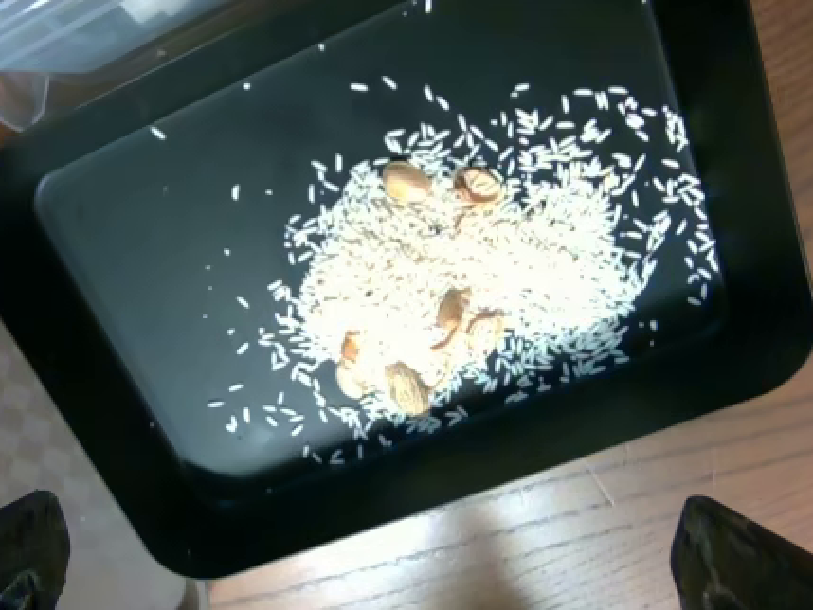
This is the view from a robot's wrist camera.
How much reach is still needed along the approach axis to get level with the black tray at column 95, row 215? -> 0.17 metres
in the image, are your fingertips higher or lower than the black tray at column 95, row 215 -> lower
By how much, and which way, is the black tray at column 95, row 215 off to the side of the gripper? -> left: 0.11 metres
